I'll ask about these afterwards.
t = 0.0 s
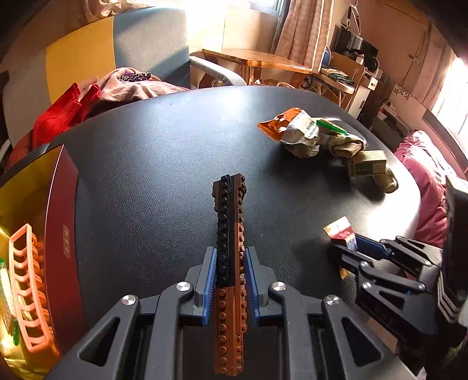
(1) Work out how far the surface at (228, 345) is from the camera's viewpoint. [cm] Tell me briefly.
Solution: 8.3 cm or so.
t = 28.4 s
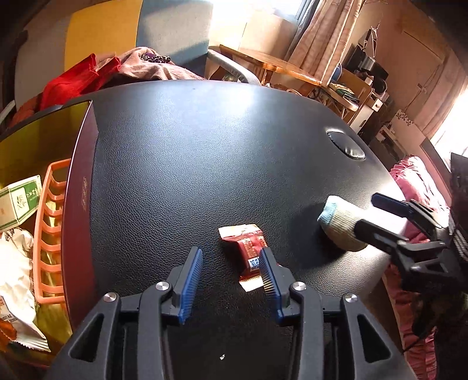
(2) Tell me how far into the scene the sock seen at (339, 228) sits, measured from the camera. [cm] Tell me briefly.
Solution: Close to 16.6 cm.
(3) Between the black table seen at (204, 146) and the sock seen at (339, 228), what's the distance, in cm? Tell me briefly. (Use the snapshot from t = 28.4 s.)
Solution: Estimated: 19.2 cm.
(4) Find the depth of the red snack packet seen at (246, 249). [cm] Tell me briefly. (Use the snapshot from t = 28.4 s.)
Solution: Around 14.0 cm.
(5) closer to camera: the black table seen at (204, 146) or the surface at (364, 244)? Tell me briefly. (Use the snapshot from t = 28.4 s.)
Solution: The surface at (364, 244) is closer.
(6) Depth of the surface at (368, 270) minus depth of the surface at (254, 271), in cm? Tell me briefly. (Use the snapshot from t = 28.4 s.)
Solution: 5.0 cm more distance.
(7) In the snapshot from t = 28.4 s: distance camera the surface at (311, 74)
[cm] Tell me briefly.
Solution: The camera is 112.0 cm from the surface at (311, 74).
